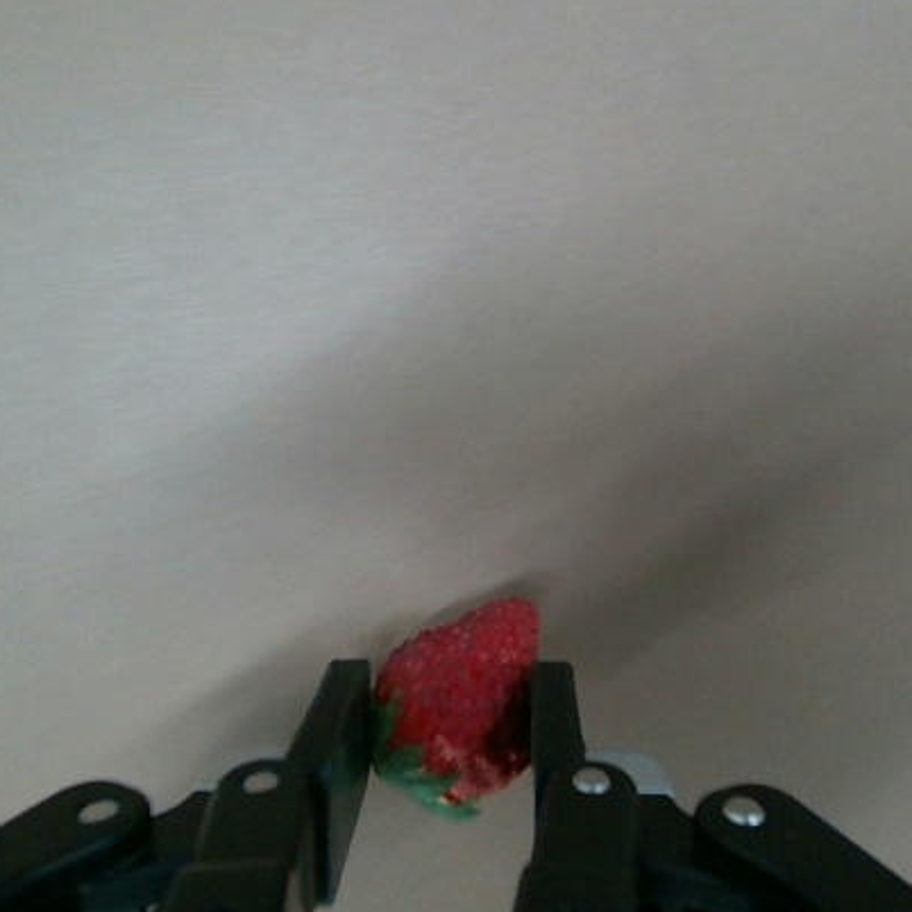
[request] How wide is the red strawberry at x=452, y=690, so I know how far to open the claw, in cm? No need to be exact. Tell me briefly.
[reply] The physical width of the red strawberry at x=452, y=690 comes out to 3 cm.
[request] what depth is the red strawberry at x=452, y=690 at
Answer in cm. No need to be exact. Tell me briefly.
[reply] Along the camera's viewing axis, the red strawberry at x=452, y=690 is 15 cm out.
